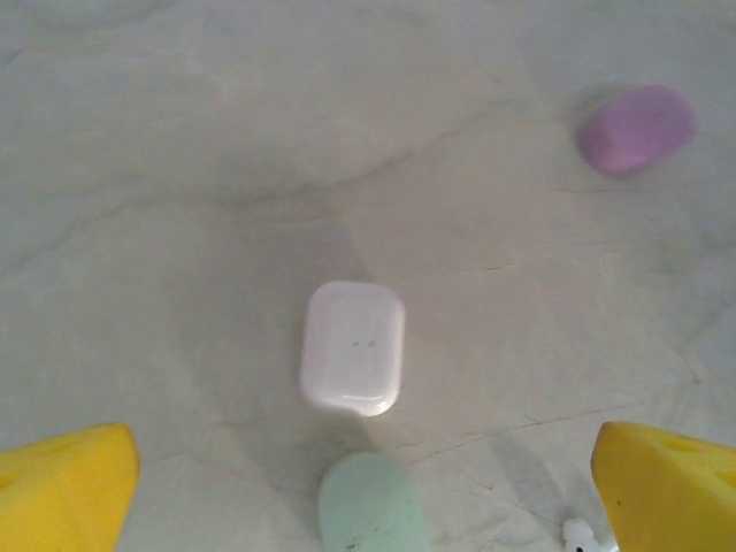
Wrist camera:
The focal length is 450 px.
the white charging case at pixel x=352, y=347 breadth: 4.4 cm
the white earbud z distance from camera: 20.9 cm
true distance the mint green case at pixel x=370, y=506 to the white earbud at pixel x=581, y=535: 10.6 cm
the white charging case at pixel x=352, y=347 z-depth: 19.7 cm
